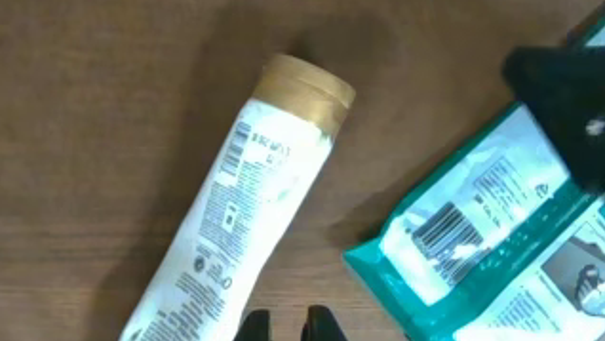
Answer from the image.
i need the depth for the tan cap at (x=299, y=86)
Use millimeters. around 292 millimeters
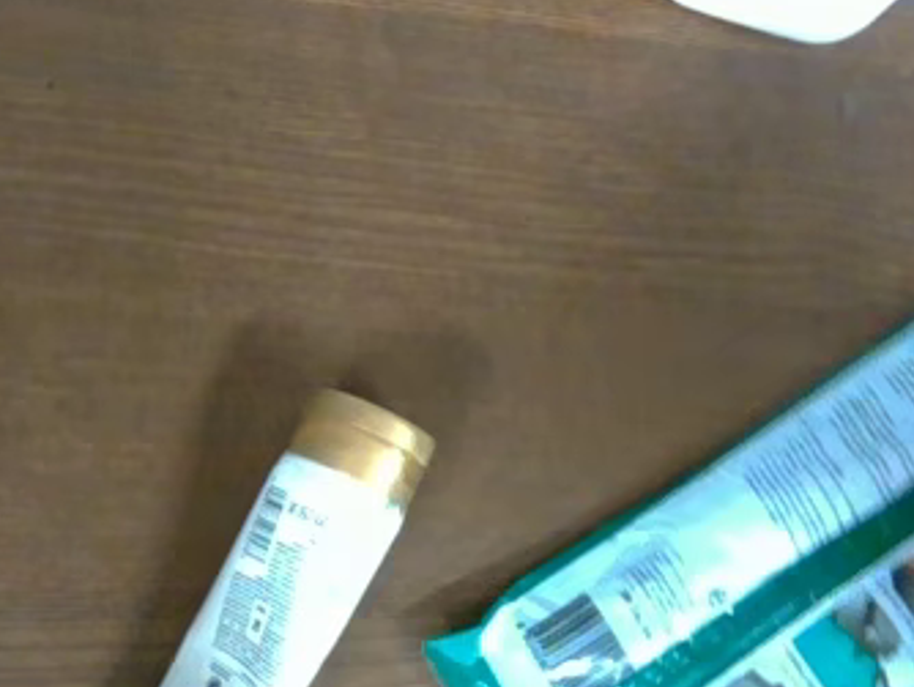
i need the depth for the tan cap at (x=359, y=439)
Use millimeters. around 295 millimeters
